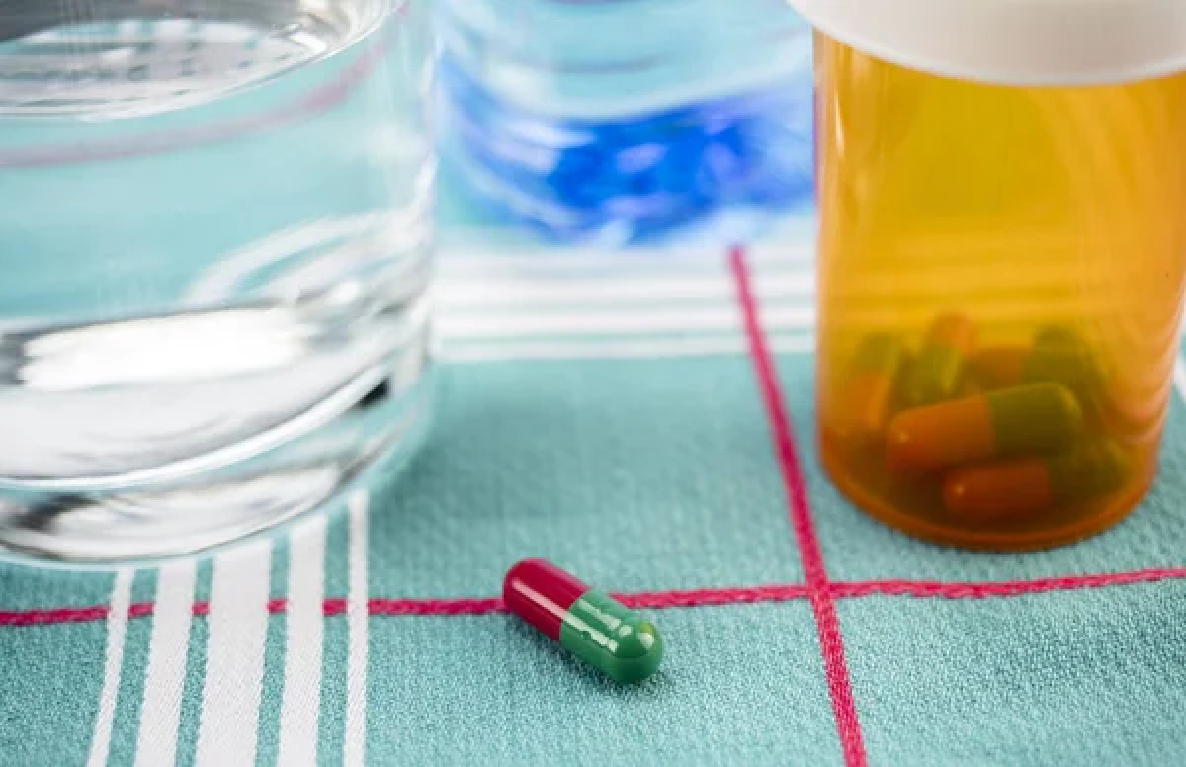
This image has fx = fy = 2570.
The distance between the lens and the green and red capsule located at (584, 619) is 10in.
The distance between the lens and the capsule located at (985, 427) is 10in.
For the spot at pixel (451, 380) versus the spot at pixel (309, 651), closer to the camera is the spot at pixel (309, 651).
